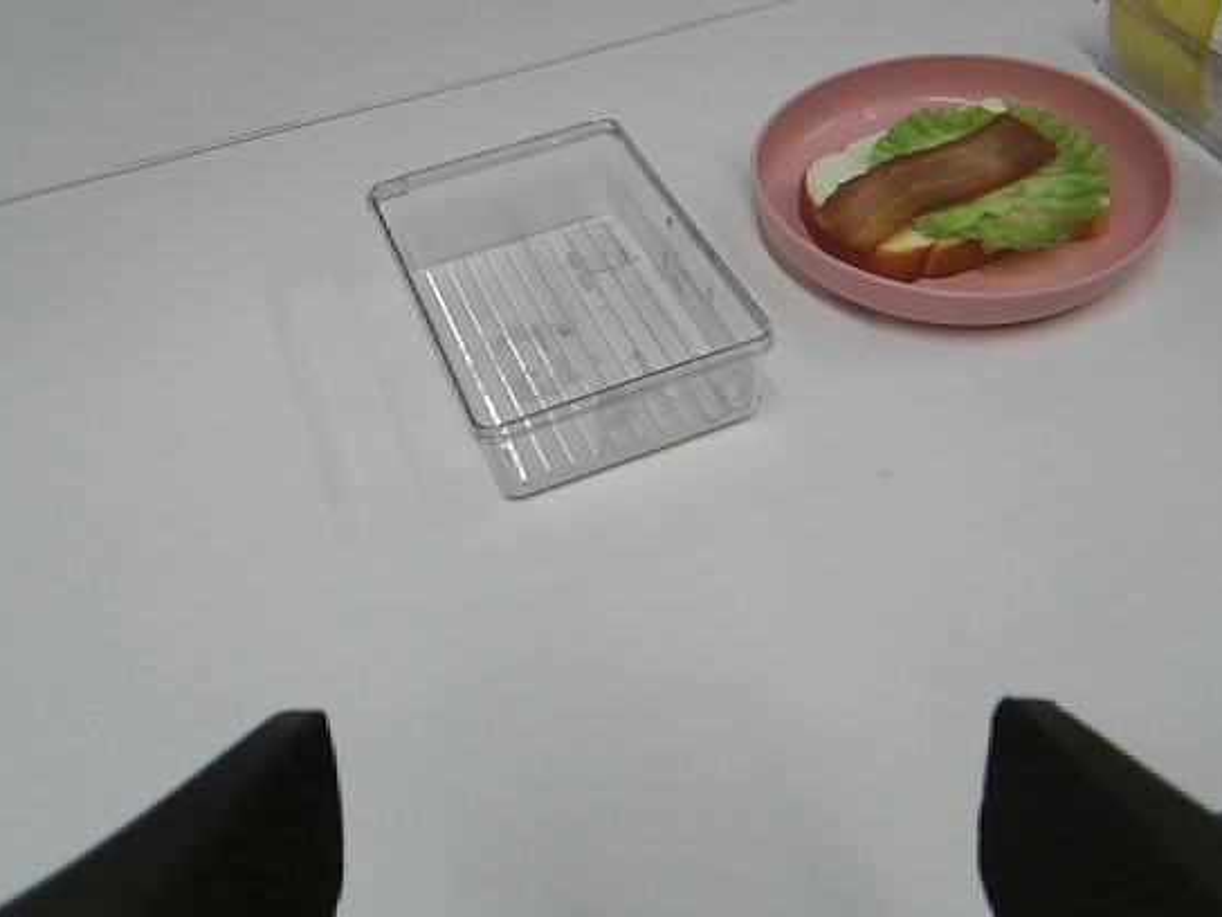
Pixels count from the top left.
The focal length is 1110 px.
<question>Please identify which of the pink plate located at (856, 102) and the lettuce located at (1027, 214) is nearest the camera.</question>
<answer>the lettuce</answer>
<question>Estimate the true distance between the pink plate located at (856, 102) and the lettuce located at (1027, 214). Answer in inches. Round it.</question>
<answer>6 in</answer>
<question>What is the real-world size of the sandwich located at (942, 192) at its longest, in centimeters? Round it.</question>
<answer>15 cm</answer>
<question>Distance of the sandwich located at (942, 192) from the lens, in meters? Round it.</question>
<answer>0.54 m</answer>
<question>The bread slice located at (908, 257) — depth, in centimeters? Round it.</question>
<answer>53 cm</answer>
